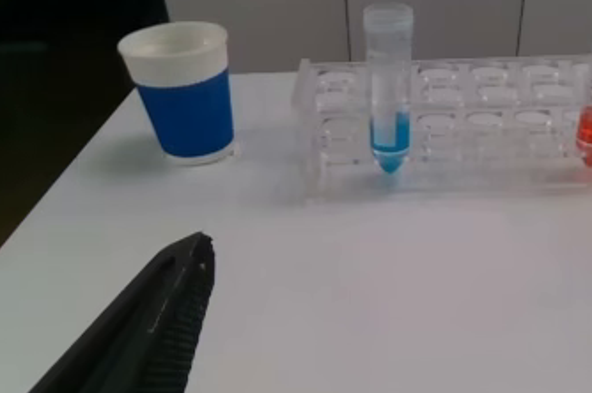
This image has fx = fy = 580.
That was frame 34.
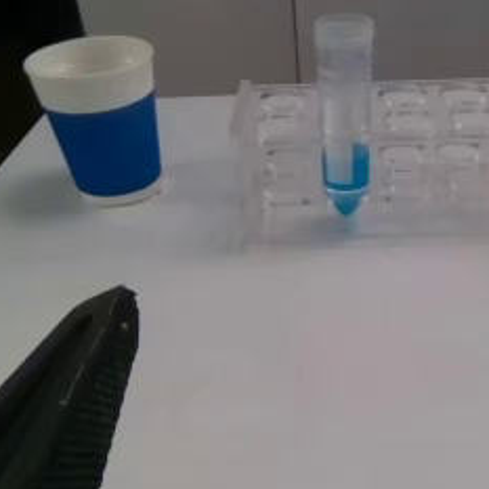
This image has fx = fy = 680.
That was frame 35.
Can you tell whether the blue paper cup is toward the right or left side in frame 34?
left

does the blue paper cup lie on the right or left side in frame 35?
left

